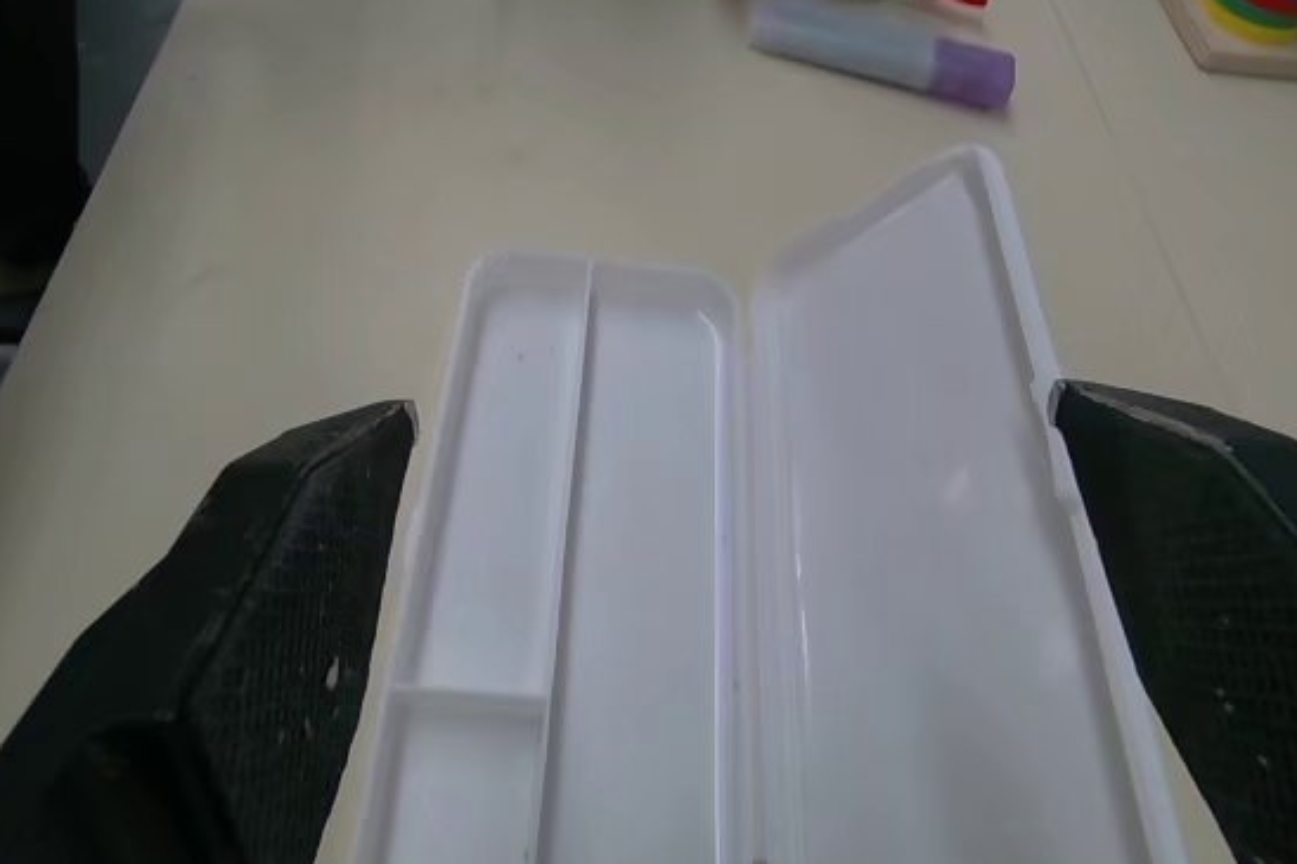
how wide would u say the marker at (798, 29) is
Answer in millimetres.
27 millimetres.
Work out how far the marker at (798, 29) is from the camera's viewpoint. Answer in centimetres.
40.1 centimetres.
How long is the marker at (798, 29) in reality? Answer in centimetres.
11.5 centimetres.
